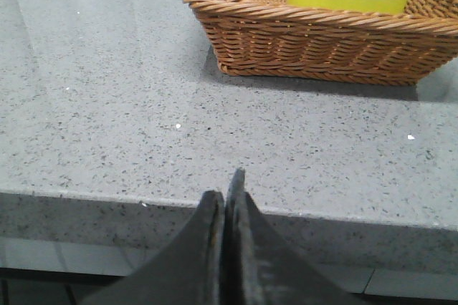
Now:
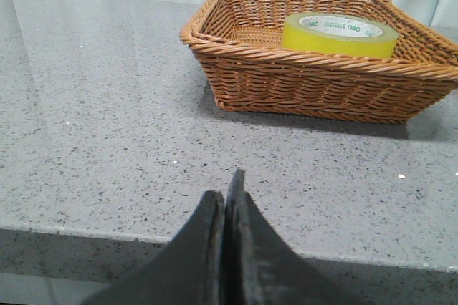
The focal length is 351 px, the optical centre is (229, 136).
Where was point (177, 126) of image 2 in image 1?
[179, 91]
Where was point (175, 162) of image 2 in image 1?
[178, 127]
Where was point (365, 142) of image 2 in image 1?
[373, 104]
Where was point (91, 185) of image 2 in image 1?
[93, 150]
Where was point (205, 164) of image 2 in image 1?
[209, 128]
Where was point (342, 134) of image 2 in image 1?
[349, 97]
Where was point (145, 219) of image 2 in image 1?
[149, 182]
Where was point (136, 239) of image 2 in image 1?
[140, 201]
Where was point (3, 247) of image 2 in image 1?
[6, 211]
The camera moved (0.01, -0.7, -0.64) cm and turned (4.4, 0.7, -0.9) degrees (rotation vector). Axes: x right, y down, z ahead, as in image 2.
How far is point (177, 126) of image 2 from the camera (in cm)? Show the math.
In image 1: (179, 91)
Lens distortion: small
Corrected for the turn = (179, 91) rotated by (-4.4, -0.7, 0.9) degrees = (175, 117)
Shift in y = 117 - 126 = -9 px, too small to triangulate
Depth by eye ~ 28.6 cm
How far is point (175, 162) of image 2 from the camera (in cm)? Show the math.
In image 1: (178, 127)
Lens distortion: small
Corrected for the turn = (178, 127) rotated by (-4.4, -0.7, 0.9) degrees = (173, 153)
Shift in y = 153 - 162 = -9 px, too small to triangulate
Depth by eye ~ 24.2 cm
